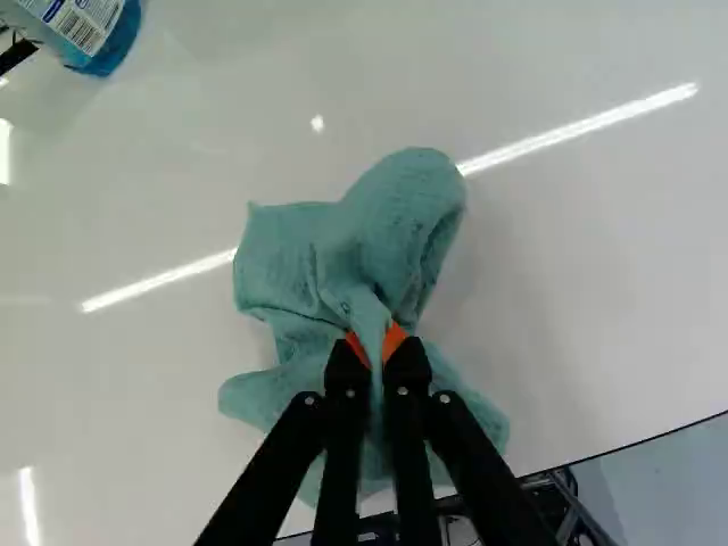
Q: I'd like the distance from the camera to the surface at (155,94). Give it in meters.
A: 0.274m
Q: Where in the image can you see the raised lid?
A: can't see any raised lid
Q: Can the camera see the towel right now? Reply YES or NO.
A: YES
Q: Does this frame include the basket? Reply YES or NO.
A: NO
